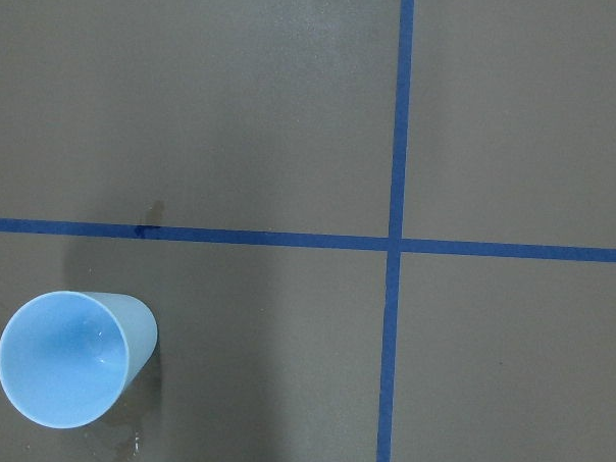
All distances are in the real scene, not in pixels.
**Question:** Compute the norm of the vector from the spot at pixel (x=247, y=349) to the spot at pixel (x=397, y=200). Roughly is fine.
**Answer:** 16 centimeters

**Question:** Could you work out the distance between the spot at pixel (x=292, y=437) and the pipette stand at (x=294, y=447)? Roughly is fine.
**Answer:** no pipette stand in view

**Question:** Estimate the distance from the camera to the cup. Roughly is fine.
**Answer:** 33 centimeters

